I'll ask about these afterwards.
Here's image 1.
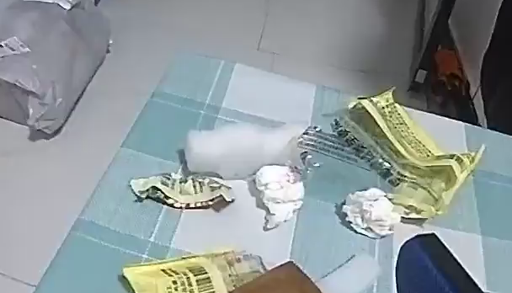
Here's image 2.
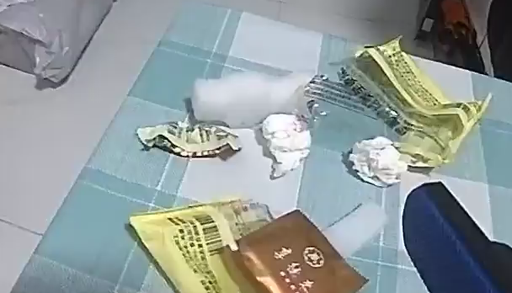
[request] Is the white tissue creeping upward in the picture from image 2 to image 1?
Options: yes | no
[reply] no
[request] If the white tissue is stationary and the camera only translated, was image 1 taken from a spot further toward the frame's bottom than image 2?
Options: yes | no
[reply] no
